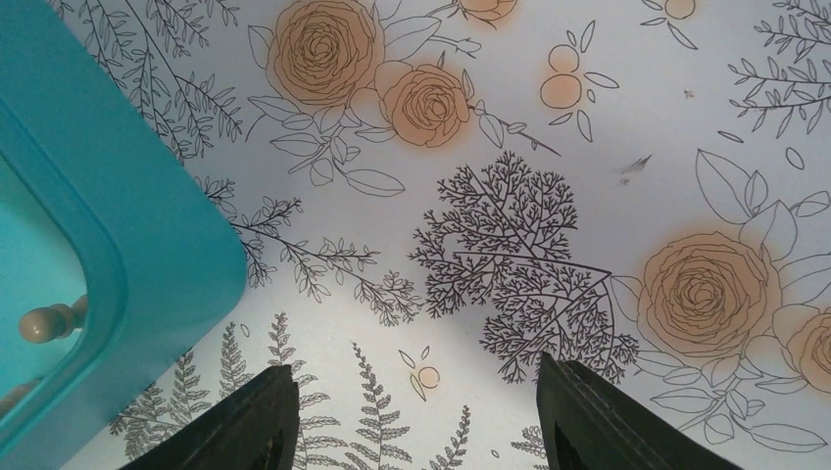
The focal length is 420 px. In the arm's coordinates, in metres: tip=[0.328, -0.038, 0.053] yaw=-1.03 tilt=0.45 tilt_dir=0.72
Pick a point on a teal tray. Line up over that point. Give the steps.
Teal tray: pixel (117, 234)
Going straight down, the gripper lands at: (439, 339)
Offset right in the picture ≈ -0.073 m
Offset up in the picture ≈ 0.036 m
Picture right, in the arm's axes = (cos(yaw), sin(yaw)) = (cos(-1.03), sin(-1.03)) = (0.515, -0.857)
Picture up, in the arm's axes = (-sin(yaw), cos(yaw)) = (0.857, 0.515)
Move = offset right × picture right + offset up × picture up = -0.073 × (0.515, -0.857) + 0.036 × (0.857, 0.515) = (-0.007, 0.081) m
Target = tip + move = (0.328, -0.038) + (-0.007, 0.081) = (0.321, 0.043) m
Distance to move = √((-0.007)² + 0.081²) = 0.081 m
Lined up to begin with (within 0.02 m)? 0.081 ≥ 0.02, so no
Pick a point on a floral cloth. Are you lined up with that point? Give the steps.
Floral cloth: pixel (512, 178)
Going straight down, the gripper lands at: (439, 339)
Offset right in the picture ≈ 0.024 m
Offset up in the picture ≈ 0.053 m
Picture right, in the arm's axes = (cos(yaw), sin(yaw)) = (cos(-1.03), sin(-1.03)) = (0.515, -0.857)
Picture up, in the arm's axes = (-sin(yaw), cos(yaw)) = (0.857, 0.515)
Move = offset right × picture right + offset up × picture up = 0.024 × (0.515, -0.857) + 0.053 × (0.857, 0.515) = (0.058, 0.007) m
Target = tip + move = (0.328, -0.038) + (0.058, 0.007) = (0.386, -0.031) m
Distance to move = √(0.058² + 0.007²) = 0.058 m
Lined up (within 0.02 m)? 0.058 ≥ 0.02, so no
